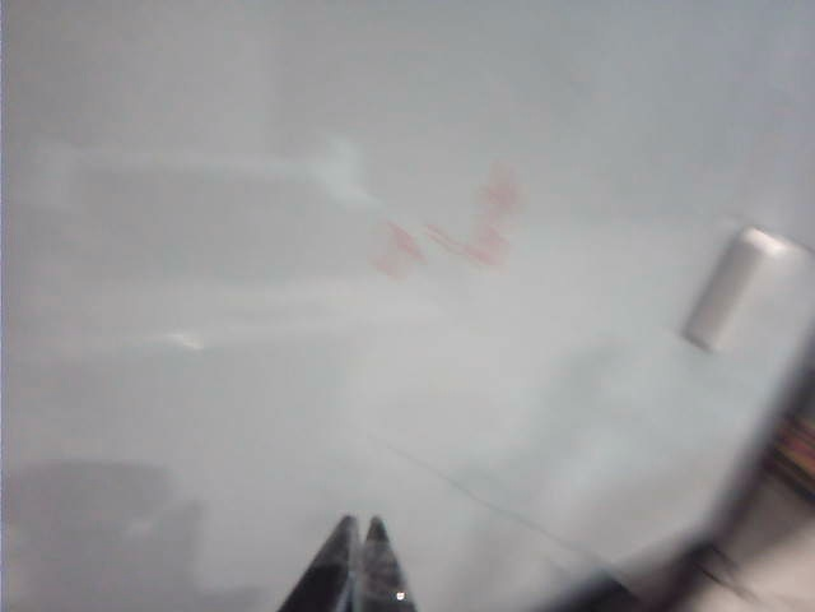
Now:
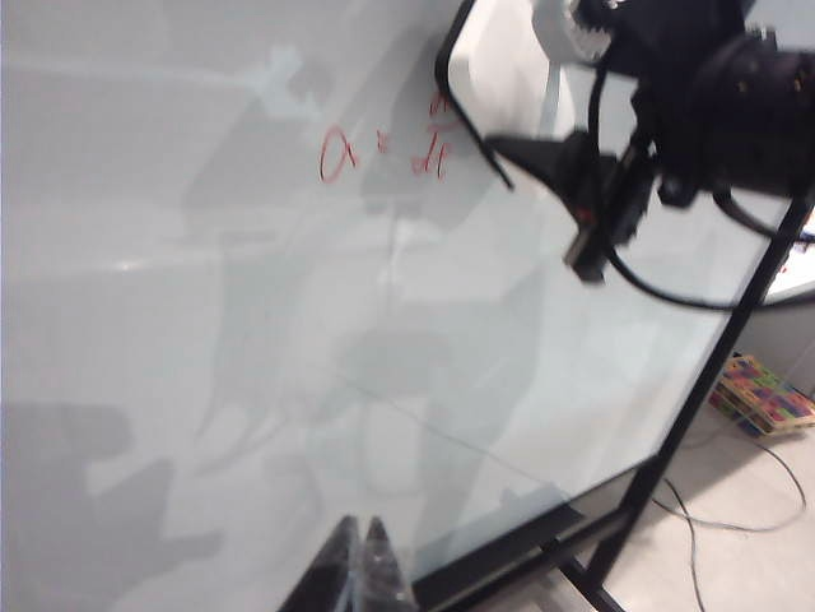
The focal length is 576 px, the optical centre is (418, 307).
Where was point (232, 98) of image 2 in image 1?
[300, 201]
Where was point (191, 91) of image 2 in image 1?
[266, 196]
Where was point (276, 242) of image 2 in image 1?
[335, 326]
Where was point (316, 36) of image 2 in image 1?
[376, 144]
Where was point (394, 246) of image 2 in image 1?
[444, 326]
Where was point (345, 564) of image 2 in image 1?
on the gripper
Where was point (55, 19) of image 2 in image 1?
[152, 142]
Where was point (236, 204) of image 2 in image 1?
[300, 293]
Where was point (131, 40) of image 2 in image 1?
[217, 156]
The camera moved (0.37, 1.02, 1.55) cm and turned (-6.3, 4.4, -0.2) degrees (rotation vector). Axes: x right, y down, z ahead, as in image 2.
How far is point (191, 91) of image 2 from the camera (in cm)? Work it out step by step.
Match in image 1: (266, 196)
Lens distortion: small
Without the rotation = (266, 196) rotated by (6.3, -4.4, 0.2) degrees = (213, 124)
Shift in y = 124 - 91 = 33 px
Pixels from centre = 124 - 307 = -183 px
Depth = (focal length × move down - pixels from centre × move ahead) / shift = (576 × 1.02 - (-183) × 1.55) / 33 = (587.52 - (-283.65)) / 33 = 871.17 / 33 = 26.4 cm
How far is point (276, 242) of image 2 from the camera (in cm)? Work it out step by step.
Match in image 1: (335, 326)
Lens distortion: small
Without the rotation = (335, 326) rotated by (6.3, -4.4, 0.2) degrees = (289, 262)
Shift in y = 262 - 242 = 20 px
Pixels from centre = 262 - 307 = -45 px
Depth = (focal length × move down - pixels from centre × move ahead) / shift = (576 × 1.02 - (-45) × 1.55) / 20 = (587.52 - (-69.75)) / 20 = 657.27 / 20 = 32.9 cm
